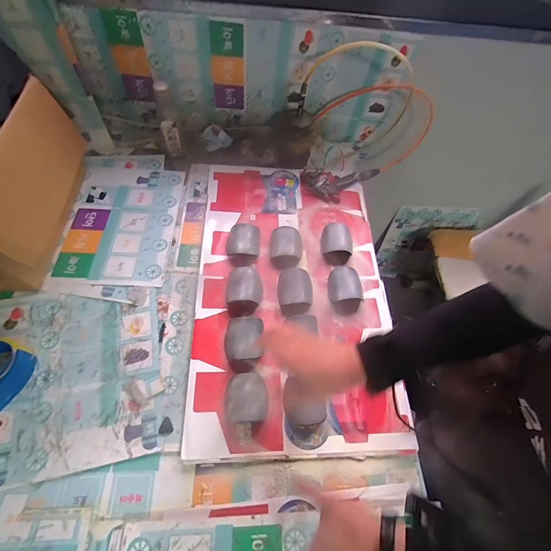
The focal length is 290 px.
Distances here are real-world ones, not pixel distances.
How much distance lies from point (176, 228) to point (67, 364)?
40.9 centimetres

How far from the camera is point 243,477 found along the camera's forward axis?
542 millimetres

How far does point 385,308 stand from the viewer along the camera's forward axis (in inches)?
28.69

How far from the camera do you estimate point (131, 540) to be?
465 mm

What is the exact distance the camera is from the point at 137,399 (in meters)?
0.594

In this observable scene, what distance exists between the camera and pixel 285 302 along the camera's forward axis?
0.690 metres

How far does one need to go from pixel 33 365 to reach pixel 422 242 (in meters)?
1.697

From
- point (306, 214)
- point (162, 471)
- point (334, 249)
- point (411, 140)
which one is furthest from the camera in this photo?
point (411, 140)

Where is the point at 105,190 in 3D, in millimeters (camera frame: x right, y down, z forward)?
(-497, -248, 876)

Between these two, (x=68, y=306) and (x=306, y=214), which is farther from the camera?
(x=306, y=214)

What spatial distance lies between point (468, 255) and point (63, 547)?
156.6 centimetres

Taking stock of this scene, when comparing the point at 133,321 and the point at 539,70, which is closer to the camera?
the point at 133,321

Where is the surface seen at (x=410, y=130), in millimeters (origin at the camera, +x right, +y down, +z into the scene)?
(477, -512, 1064)

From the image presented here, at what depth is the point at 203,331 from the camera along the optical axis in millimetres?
658

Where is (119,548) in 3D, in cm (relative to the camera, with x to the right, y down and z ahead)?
(-26.0, 45.5, 47.1)

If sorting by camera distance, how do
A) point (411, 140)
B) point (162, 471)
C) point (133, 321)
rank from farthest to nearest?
point (411, 140) > point (133, 321) > point (162, 471)

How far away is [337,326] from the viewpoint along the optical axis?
2.287ft

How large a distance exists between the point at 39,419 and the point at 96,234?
448 mm

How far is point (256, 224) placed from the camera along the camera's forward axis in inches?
33.27

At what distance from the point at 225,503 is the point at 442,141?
132.6cm

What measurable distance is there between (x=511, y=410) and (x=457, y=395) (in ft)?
0.440

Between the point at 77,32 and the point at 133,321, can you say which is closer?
the point at 133,321

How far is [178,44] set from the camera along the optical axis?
829mm
